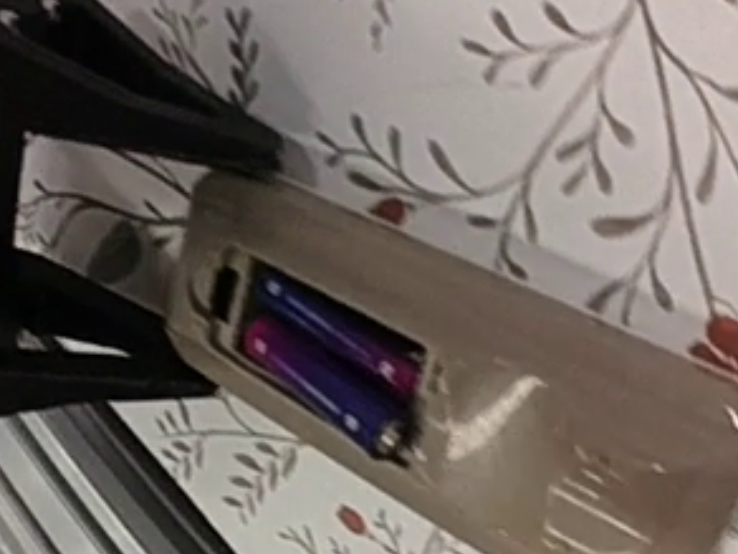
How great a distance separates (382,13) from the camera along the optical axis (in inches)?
6.93

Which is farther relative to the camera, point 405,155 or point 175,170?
point 175,170

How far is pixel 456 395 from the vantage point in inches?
5.82

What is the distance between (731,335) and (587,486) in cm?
3.6

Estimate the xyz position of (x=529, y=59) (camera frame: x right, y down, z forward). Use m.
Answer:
(0.030, -0.041, 0.157)

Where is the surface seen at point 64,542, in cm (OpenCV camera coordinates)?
(-10.3, 9.1, 27.2)

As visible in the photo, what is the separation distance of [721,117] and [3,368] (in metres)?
0.160

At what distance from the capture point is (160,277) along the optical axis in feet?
0.744

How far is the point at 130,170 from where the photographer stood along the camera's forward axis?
232 millimetres

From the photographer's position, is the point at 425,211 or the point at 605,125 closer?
the point at 605,125

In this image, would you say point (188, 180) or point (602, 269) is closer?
point (602, 269)

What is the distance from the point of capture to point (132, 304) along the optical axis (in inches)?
8.59

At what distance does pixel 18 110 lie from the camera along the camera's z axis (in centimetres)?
15.7

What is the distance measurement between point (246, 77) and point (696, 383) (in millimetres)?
126

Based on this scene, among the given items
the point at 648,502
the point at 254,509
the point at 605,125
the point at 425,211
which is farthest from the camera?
the point at 254,509

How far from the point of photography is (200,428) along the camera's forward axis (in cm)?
22.2

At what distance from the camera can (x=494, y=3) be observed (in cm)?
16.0

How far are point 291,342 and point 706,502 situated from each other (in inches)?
3.32

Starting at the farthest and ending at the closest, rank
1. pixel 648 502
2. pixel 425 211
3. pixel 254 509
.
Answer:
1. pixel 254 509
2. pixel 425 211
3. pixel 648 502

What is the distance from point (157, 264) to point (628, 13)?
0.457ft

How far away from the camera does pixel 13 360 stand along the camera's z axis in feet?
0.623

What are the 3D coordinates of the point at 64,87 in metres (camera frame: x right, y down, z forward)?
(-0.059, -0.037, 0.157)

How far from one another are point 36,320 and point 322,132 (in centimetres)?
9.7
